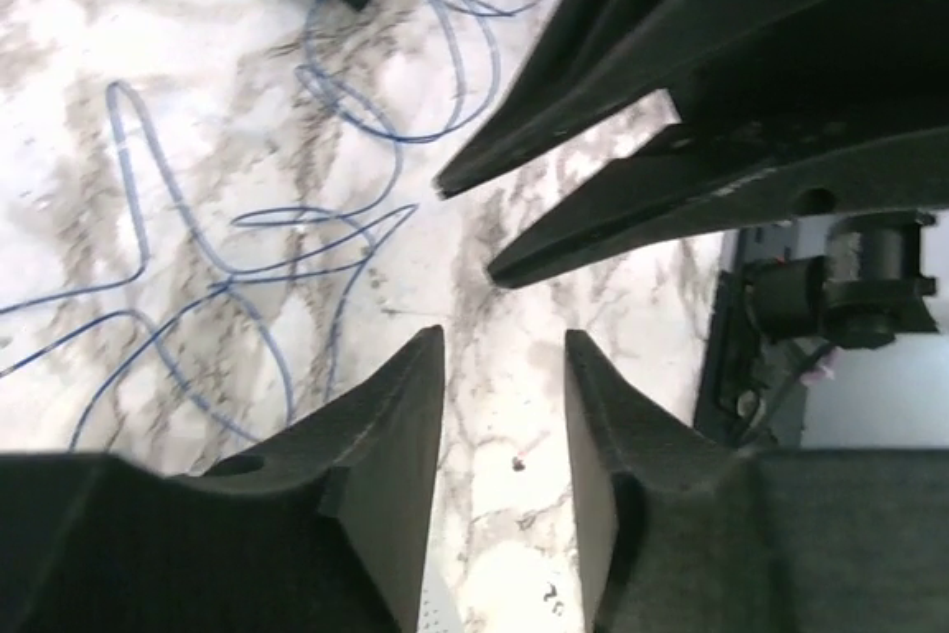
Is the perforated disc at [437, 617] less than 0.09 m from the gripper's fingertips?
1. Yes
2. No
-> 2
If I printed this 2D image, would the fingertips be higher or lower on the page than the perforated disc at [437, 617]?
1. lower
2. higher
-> 2
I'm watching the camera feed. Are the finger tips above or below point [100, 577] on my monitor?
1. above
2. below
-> 1
